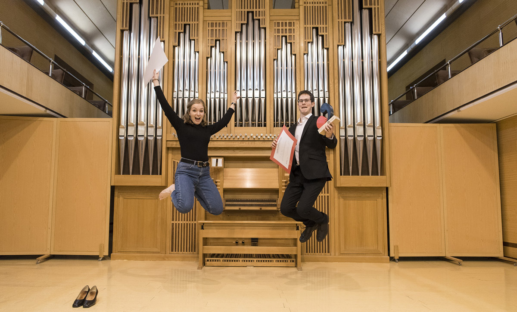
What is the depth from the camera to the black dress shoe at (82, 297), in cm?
309.4
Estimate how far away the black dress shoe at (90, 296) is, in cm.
310.9
